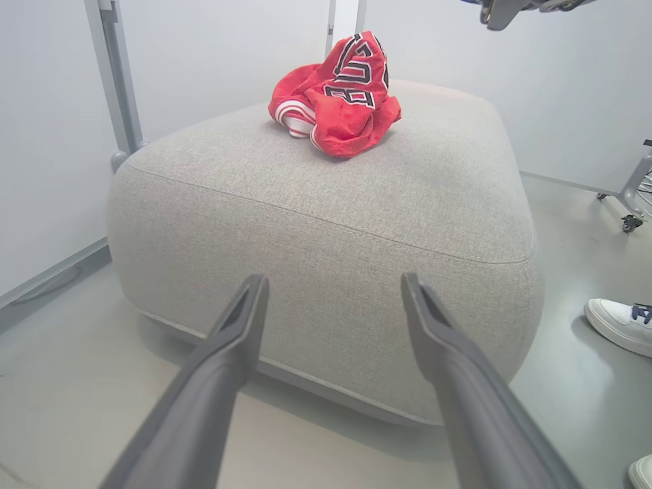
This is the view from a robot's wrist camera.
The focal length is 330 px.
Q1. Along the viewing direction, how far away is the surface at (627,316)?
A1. about 0.630m

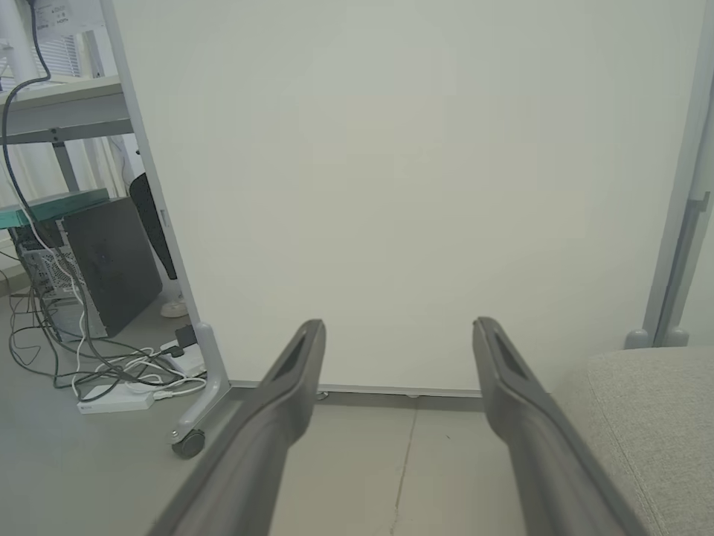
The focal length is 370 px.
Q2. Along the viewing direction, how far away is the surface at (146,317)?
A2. about 1.520m

